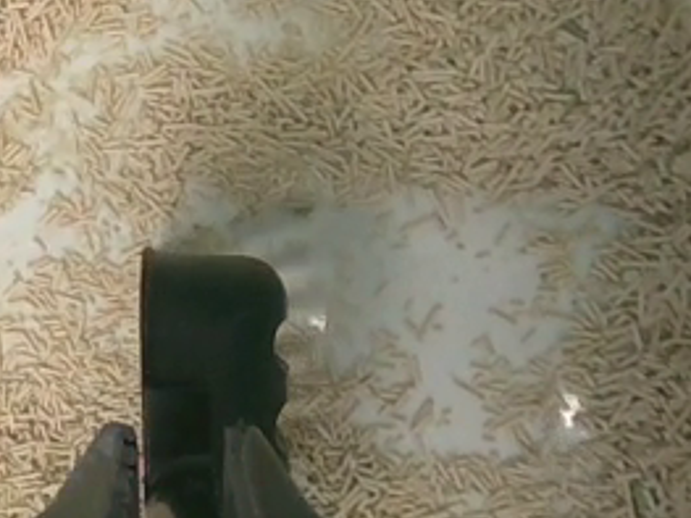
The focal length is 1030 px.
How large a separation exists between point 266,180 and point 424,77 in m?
0.05

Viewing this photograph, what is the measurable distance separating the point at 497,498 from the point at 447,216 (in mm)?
74

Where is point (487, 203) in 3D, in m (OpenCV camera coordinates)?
(0.035, -0.014, 0.270)

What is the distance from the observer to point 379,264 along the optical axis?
277 mm

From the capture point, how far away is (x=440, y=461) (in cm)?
27.5

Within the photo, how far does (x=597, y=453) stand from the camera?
0.874 ft

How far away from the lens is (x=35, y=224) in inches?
11.50

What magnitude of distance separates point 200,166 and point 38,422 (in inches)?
3.52

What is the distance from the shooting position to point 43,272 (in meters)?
0.29

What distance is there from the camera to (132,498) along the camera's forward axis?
111mm

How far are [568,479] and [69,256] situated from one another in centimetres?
15.0

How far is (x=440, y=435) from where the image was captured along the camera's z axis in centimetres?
27.5

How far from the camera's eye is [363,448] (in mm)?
277

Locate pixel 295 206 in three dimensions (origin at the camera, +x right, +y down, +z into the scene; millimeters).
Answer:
(-14, -14, 279)

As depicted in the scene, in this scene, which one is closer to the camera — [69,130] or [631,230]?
[631,230]

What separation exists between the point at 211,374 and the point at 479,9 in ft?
0.45

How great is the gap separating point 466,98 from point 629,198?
1.84 inches

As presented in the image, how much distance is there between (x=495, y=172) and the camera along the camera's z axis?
0.27 metres

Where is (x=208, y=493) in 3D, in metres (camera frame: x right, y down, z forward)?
(-0.018, 0.031, 0.133)
